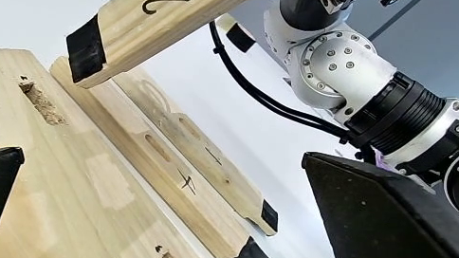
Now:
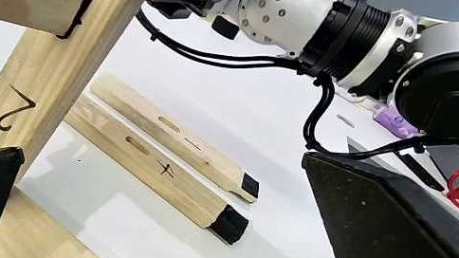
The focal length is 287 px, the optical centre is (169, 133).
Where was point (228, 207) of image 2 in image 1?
[250, 239]
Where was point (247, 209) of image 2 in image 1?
[267, 243]
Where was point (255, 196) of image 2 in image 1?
[275, 229]
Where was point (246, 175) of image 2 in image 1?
[265, 202]
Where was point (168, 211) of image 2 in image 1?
[184, 234]
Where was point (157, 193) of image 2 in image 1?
[174, 209]
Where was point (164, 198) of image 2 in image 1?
[180, 217]
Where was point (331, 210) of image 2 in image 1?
on the gripper
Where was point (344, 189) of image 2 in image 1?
on the gripper
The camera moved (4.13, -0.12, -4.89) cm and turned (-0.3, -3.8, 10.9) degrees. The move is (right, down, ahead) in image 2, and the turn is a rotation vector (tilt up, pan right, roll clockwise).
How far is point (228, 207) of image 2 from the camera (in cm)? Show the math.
Match in image 1: (250, 239)
Lens distortion: small
With the camera's turn undone = (250, 239) rotated by (0.3, 3.8, -10.9) degrees = (290, 220)
Parallax in x = 290 - 228 = 62 px
Pixels from centre = 290 - 169 = 121 px
Depth = (focal length * move right - pixels from centre * move ahead) / parallax = (287 * 4.13 - 121 * (-4.89)) / 62 = (1185.31 - (-591.69)) / 62 = 1777 / 62 = 28.7 cm
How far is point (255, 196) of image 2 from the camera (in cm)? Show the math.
Match in image 1: (275, 229)
Lens distortion: small
With the camera's turn undone = (275, 229) rotated by (0.3, 3.8, -10.9) degrees = (314, 206)
Parallax in x = 314 - 255 = 59 px
Pixels from centre = 314 - 169 = 145 px
Depth = (focal length * move right - pixels from centre * move ahead) / parallax = (287 * 4.13 - 145 * (-4.89)) / 59 = (1185.31 - (-709.05)) / 59 = 1894.36 / 59 = 32.1 cm
